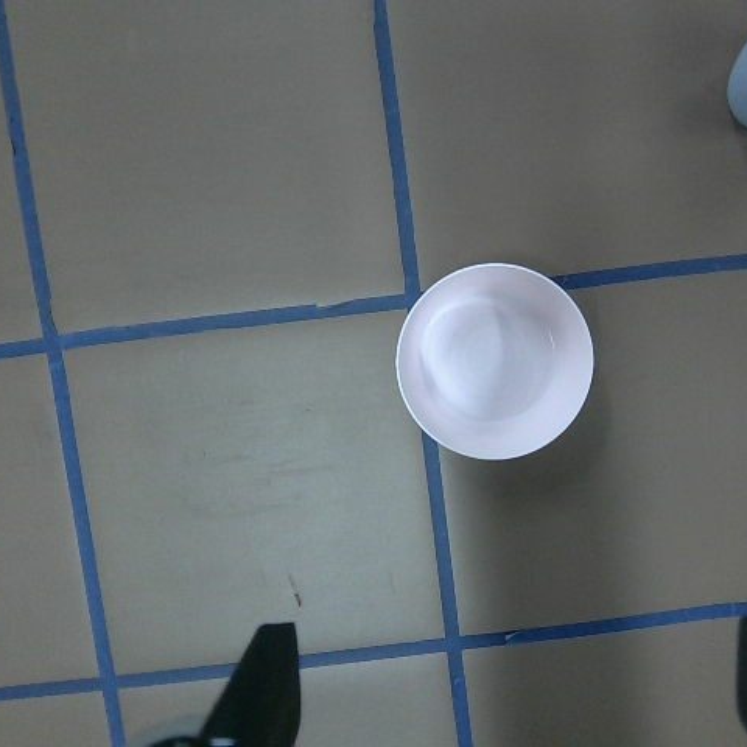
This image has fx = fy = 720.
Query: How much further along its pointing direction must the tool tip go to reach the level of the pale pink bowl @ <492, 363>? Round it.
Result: To be level with the pale pink bowl @ <492, 363>, the gripper must still advance 33 cm.
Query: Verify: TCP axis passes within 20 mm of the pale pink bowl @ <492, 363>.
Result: no
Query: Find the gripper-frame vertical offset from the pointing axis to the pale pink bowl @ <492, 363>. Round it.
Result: The gripper's vertical error to the pale pink bowl @ <492, 363>, expressed in its own frame, is 3 cm up.
